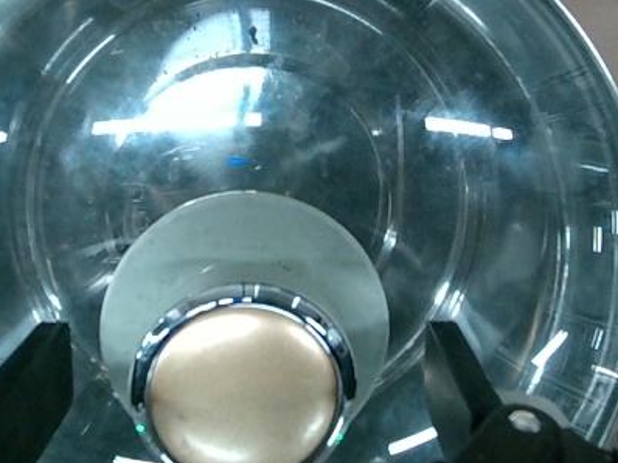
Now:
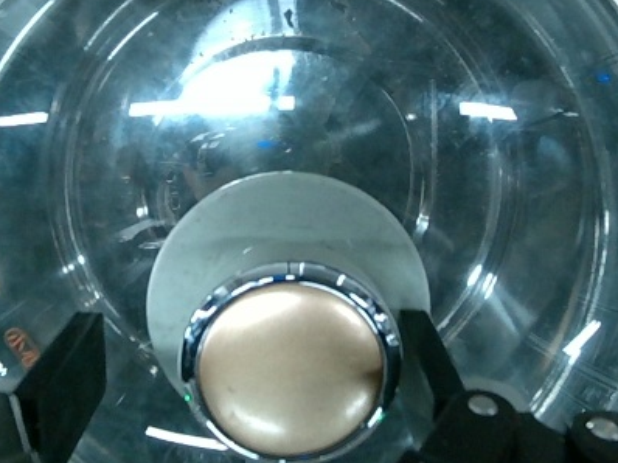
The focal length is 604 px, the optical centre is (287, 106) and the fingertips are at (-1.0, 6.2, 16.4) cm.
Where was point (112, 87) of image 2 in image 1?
[74, 106]
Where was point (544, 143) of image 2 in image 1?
[506, 158]
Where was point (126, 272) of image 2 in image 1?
[89, 292]
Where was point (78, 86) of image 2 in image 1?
[39, 105]
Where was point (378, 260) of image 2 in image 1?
[335, 280]
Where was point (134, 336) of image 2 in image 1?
[94, 357]
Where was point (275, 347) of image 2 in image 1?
[226, 371]
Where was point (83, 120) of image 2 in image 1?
[44, 140]
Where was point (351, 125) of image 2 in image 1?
[318, 141]
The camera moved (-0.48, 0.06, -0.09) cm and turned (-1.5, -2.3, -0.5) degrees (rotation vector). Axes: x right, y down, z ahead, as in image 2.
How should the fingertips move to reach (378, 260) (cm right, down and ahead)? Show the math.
In image 1: (335, 280)
Lens distortion: small
With the camera's turn undone = (335, 280) rotated by (1.5, 2.3, 0.5) degrees = (358, 264)
Parallax in x = 358 − 378 = -20 px
Pixels from centre = 358 − 287 = 71 px
Depth = (focal length × move right − pixels from centre × move ahead) ÷ parallax = (604 × (-0.48) − 71 × (-0.09)) ÷ (-20) = (-289.92 − (-6.39)) ÷ (-20) = -283.53 ÷ (-20) = 14.2 cm
Right of the camera = (x − centre x) × depth ÷ focal length = (378 − 287) × 14.2 ÷ 604 = 2.1 cm
Down from the camera = (y − centre y) × depth ÷ focal length = (260 − 106) × 14.2 ÷ 604 = 3.6 cm
Offset = (right, down, depth) − fingertips = (2.1, 3.6, 14.2) − (-1.0, 6.2, 16.4) = (3.1, -2.6, -2.2) cm
Between the fingers? no
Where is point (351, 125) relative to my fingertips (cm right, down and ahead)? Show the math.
In image 1: (318, 141)
Lens distortion: small
With the camera's turn undone = (318, 141) rotated by (1.5, 2.3, 0.5) degrees = (342, 126)
Parallax in x = 342 − 351 = -9 px, too small to triangulate
Depth by eye ≈ 19.6 cm
Right of the camera = (x − centre x) × depth ÷ focal length = (351 − 287) × 19.6 ÷ 604 = 2.1 cm
Down from the camera = (y − centre y) × depth ÷ focal length = (125 − 106) × 19.6 ÷ 604 = 0.6 cm
Offset = (right, down, depth) − fingertips = (2.1, 0.6, 19.6) − (-1.0, 6.2, 16.4) = (3.1, -5.6, 3.2) cm
Between the fingers? no
